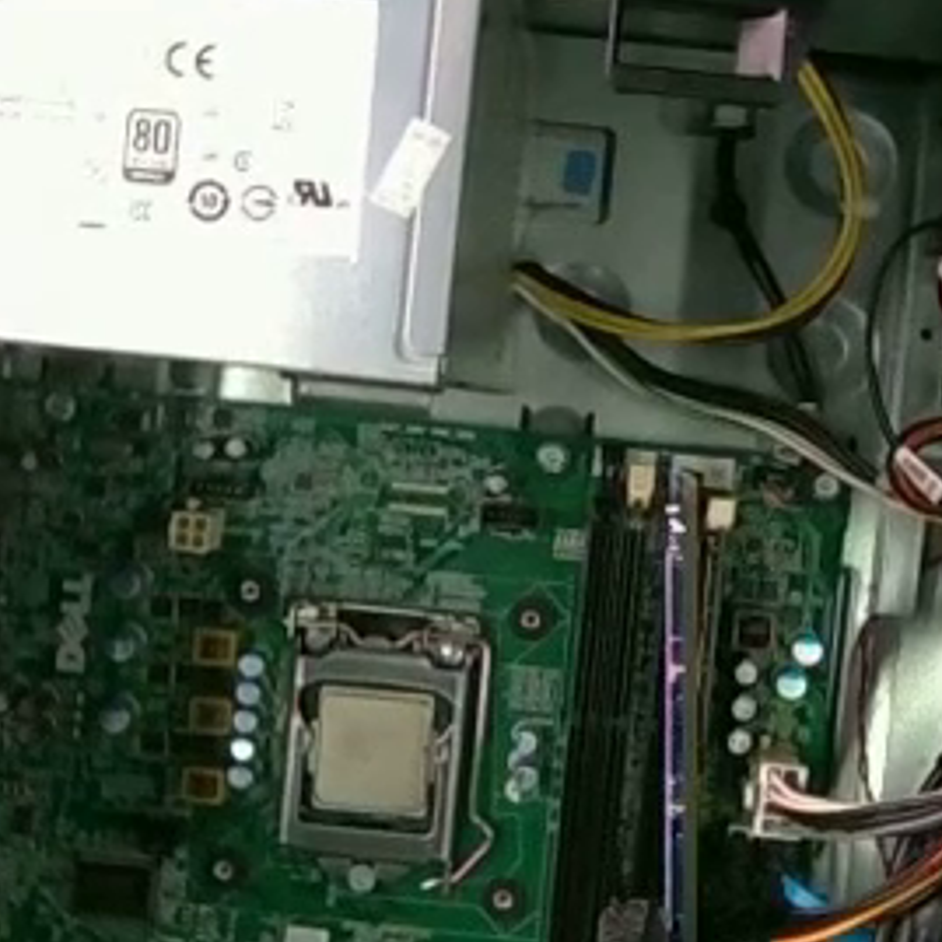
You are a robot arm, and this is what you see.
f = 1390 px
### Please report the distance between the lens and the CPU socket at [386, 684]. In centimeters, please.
The camera is 36.3 cm from the CPU socket at [386, 684].

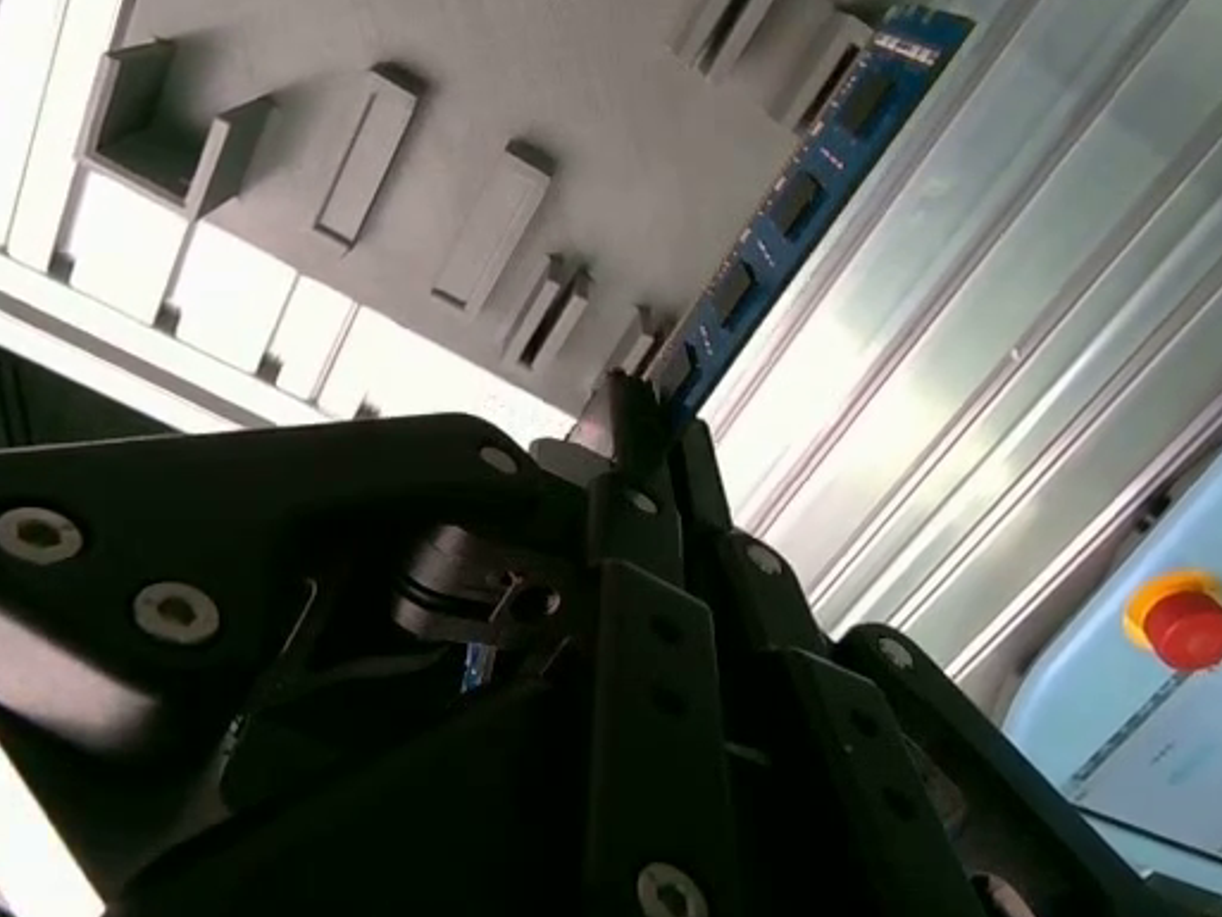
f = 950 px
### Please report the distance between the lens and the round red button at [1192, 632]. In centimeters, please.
The camera is 33.8 cm from the round red button at [1192, 632].

